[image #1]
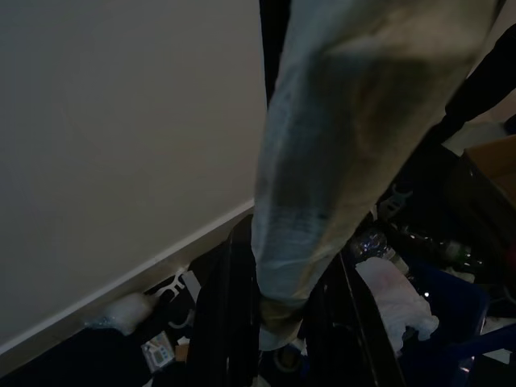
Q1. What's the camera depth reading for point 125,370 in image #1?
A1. 56.6 cm

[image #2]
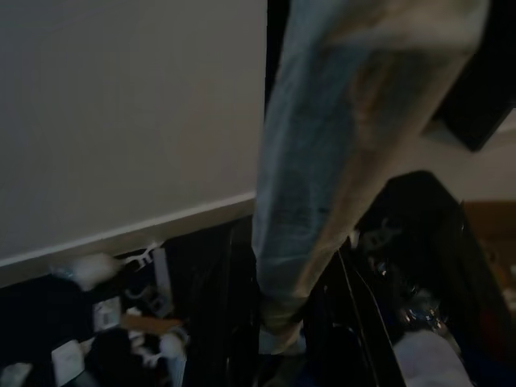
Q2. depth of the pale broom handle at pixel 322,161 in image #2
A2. 5.2 cm

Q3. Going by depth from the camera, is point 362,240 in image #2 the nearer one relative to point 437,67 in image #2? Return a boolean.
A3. false

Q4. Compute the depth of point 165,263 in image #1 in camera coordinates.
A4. 63.4 cm

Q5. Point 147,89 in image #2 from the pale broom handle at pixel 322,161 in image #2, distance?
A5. 43.4 cm

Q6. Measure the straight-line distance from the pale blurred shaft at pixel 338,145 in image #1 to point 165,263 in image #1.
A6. 63.5 cm

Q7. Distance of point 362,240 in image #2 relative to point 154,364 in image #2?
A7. 46.5 cm

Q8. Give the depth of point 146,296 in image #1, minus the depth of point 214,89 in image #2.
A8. 14.9 cm

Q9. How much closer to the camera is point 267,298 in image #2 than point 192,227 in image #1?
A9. 56.1 cm

